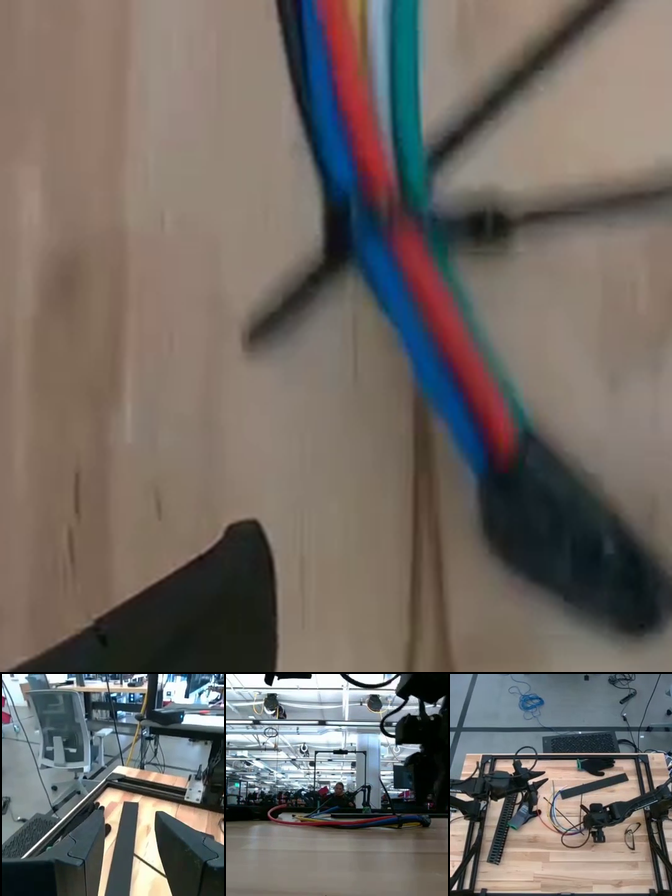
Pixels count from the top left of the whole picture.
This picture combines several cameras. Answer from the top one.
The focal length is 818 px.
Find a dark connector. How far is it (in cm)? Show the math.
Pixel: (567, 534)
Endpoints: (491, 471), (664, 625)
Apparent size = sqrt((664 - 491)^2 + (625 - 471)^2) = 232 px
Actual size ≈ 3.9 cm
Depth = focal length * actual size / apparent size = 818 * 3.9 / 232 = 13.8 cm
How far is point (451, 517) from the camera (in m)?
0.137
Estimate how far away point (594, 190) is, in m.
0.137
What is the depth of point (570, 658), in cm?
13.7
